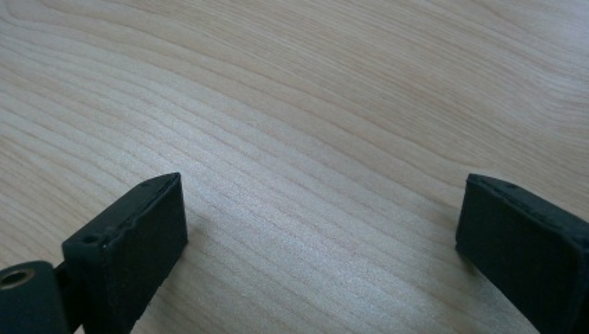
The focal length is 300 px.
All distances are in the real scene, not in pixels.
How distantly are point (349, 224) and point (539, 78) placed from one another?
0.354ft

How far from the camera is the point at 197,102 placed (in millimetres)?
125

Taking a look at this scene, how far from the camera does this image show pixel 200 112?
0.403ft

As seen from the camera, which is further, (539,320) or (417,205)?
(417,205)

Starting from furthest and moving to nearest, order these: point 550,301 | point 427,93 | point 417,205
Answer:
point 427,93, point 417,205, point 550,301

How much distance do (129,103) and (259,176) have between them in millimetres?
65

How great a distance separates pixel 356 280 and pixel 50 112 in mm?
136

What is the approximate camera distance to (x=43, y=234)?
0.329 ft

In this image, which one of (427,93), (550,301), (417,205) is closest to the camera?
(550,301)

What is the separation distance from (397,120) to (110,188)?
0.111m

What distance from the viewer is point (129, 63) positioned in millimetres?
136

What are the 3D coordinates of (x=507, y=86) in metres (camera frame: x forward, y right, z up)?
(0.127, 0.091, 0.034)

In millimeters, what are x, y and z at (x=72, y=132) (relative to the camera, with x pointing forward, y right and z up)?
(119, -88, 13)

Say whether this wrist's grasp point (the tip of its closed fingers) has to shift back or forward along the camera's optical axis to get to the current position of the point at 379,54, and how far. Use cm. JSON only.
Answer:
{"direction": "forward", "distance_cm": 2.4}

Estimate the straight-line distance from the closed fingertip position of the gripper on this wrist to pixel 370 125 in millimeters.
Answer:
32

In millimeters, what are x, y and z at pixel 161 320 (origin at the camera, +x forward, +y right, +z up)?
(89, -39, -46)

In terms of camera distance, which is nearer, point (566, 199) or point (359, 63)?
point (566, 199)

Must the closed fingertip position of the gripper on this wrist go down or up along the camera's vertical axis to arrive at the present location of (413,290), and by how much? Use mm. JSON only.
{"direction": "down", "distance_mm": 31}

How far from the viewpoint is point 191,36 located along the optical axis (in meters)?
0.143

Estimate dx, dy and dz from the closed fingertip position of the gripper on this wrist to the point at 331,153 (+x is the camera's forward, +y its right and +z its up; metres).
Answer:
(0.001, 0.005, 0.011)

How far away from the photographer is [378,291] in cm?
9.2

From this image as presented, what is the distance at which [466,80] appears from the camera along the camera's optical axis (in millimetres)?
129

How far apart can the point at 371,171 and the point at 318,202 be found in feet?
0.075

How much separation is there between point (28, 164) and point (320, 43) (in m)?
0.128

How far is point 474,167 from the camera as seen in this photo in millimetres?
110

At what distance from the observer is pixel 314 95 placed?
0.126 meters
